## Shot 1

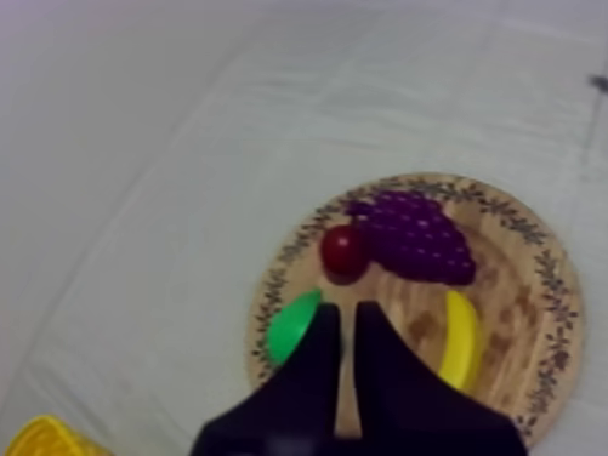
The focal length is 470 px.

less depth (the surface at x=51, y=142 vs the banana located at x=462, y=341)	the banana located at x=462, y=341
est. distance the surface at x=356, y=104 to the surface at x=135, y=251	360 mm
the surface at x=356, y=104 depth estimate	607 mm
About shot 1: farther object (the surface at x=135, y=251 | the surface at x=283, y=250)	the surface at x=135, y=251
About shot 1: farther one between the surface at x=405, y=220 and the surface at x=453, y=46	the surface at x=453, y=46
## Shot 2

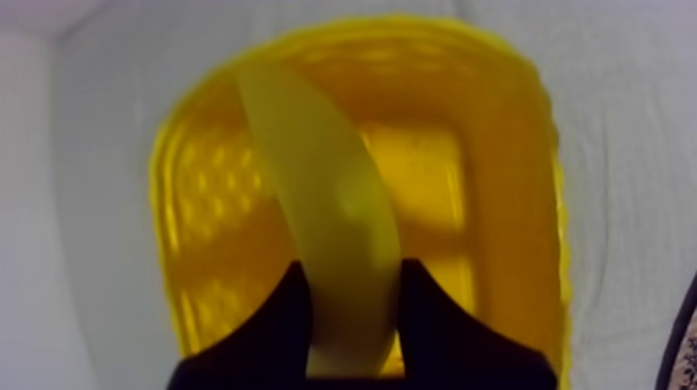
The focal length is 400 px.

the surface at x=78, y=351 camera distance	398 mm
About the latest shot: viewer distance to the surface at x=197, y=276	227 mm
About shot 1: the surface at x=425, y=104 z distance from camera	565 mm
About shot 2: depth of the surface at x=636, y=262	220 mm
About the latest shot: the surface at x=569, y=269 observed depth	238 mm
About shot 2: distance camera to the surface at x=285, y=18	289 mm
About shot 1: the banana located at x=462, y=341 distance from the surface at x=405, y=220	128 mm
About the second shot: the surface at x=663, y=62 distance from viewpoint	203 mm
